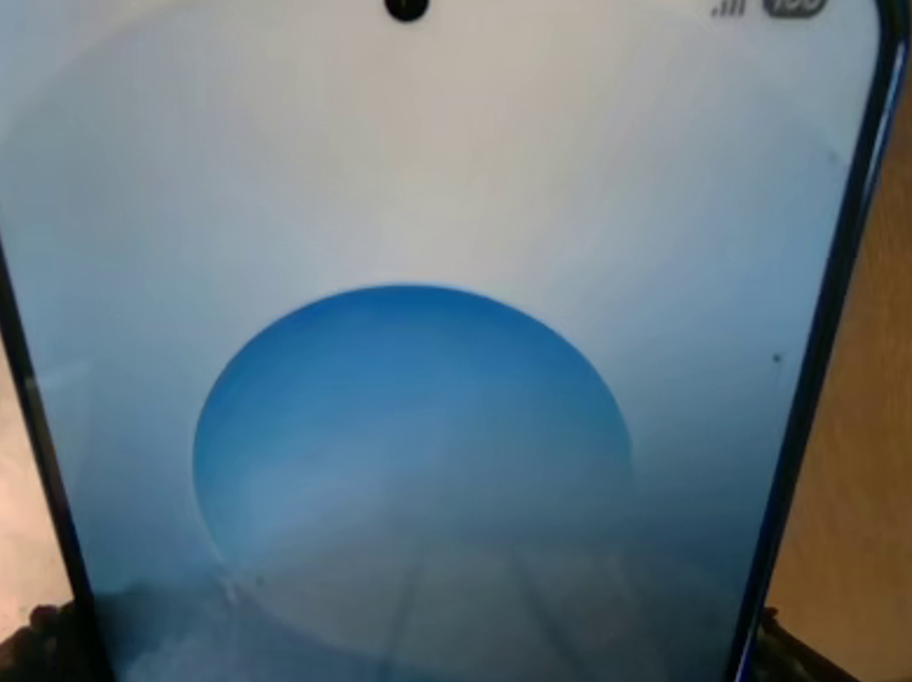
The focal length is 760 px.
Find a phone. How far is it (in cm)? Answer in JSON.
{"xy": [418, 207], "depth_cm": 6.6}
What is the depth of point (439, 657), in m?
0.090
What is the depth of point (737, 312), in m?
0.070
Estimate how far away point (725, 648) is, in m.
0.088
